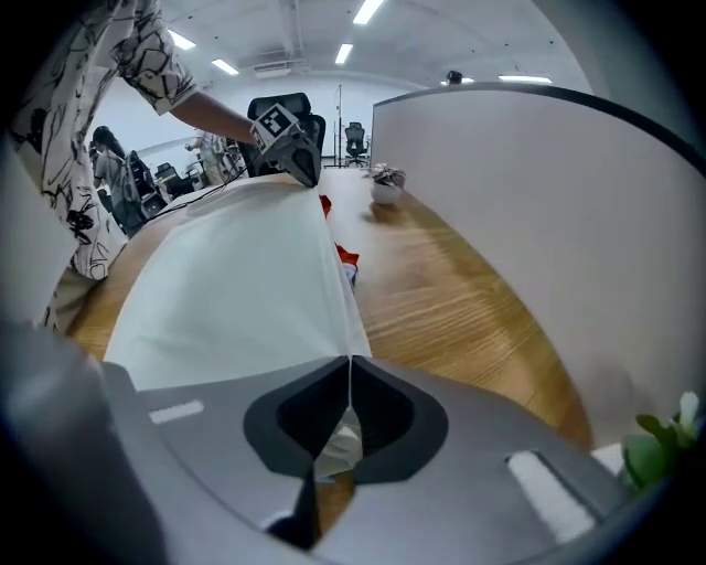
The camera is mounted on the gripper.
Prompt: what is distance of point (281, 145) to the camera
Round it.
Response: Point (281, 145) sits about 29 centimetres away.

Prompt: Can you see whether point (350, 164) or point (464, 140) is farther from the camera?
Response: The farther one is point (350, 164).

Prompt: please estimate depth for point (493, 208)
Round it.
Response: It's roughly 18 centimetres from the lens.

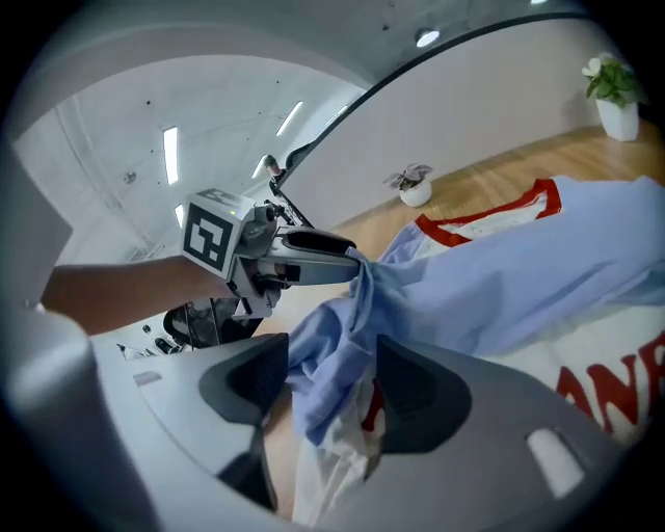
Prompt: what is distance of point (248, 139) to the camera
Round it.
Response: Point (248, 139) sits about 369 centimetres away.

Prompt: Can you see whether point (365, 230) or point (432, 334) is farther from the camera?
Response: The farther one is point (365, 230).

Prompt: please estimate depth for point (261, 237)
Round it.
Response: It's roughly 16 centimetres from the lens.

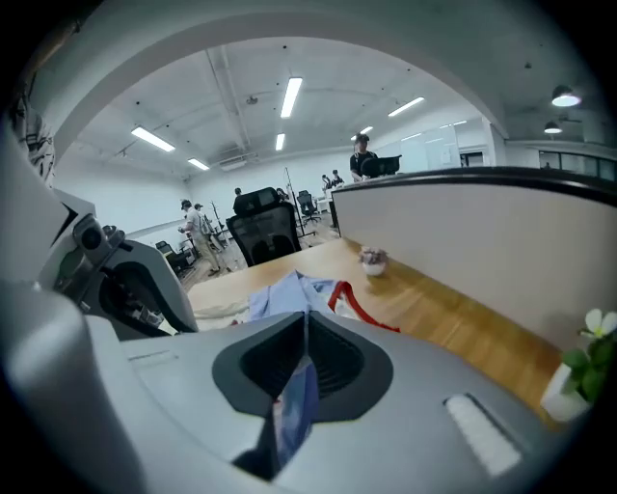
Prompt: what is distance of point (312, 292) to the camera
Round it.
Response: Point (312, 292) sits about 37 centimetres away.

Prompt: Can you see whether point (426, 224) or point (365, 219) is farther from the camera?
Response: The farther one is point (365, 219).

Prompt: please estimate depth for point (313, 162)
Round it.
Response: It's roughly 558 centimetres from the lens.

